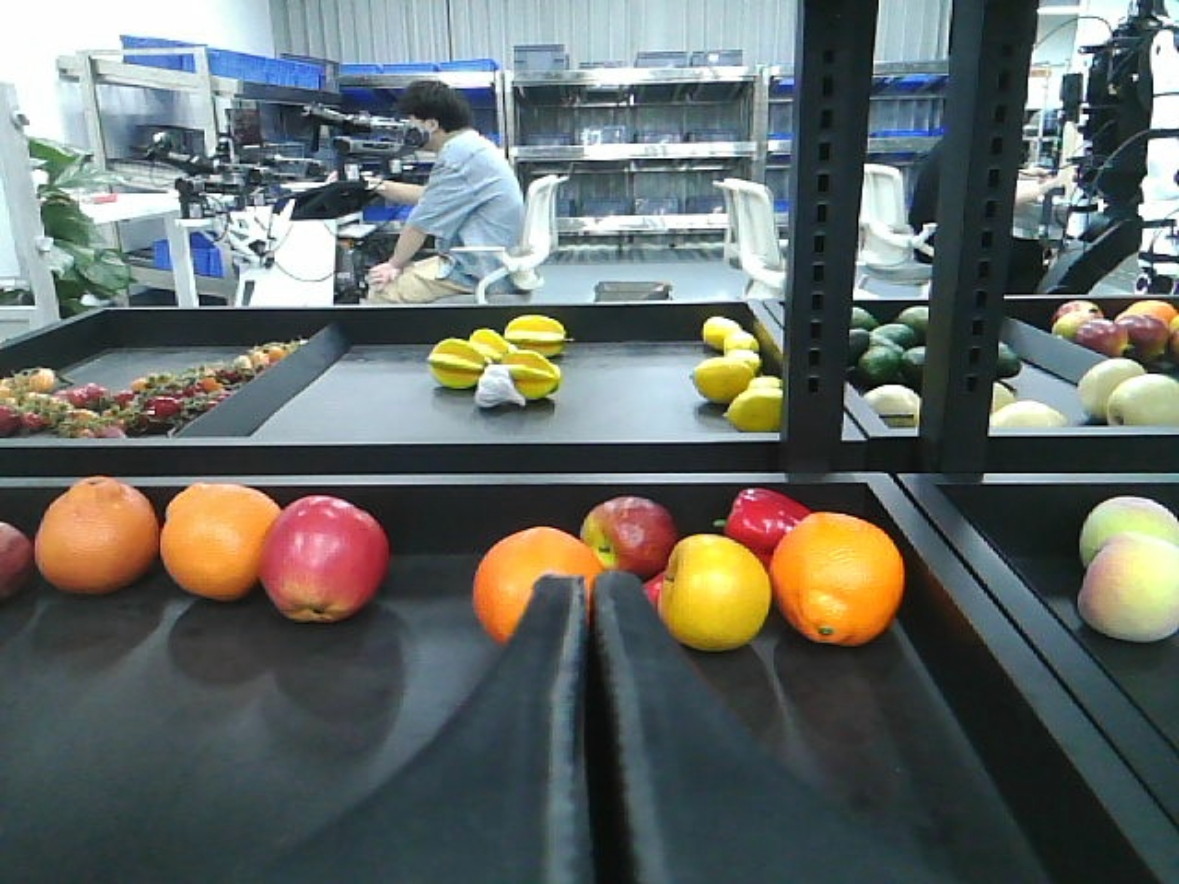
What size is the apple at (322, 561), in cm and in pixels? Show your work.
Physical size ≈ 9.5 cm
Endpoints: (293, 619), (351, 504)
Apparent size = √((351 − 293)² + (619 − 504)²) = 129 px
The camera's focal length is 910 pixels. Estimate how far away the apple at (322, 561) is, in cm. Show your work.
Depth = focal length × physical size / apparent size = 910 × 9.5 / 129 = 67.0 cm
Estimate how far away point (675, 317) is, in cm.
157.2
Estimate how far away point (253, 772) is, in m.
0.547
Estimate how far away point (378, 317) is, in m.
1.584
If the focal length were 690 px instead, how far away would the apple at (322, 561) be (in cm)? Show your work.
Depth = focal length × physical size / apparent size = 690 × 9.5 / 129 = 50.8 cm
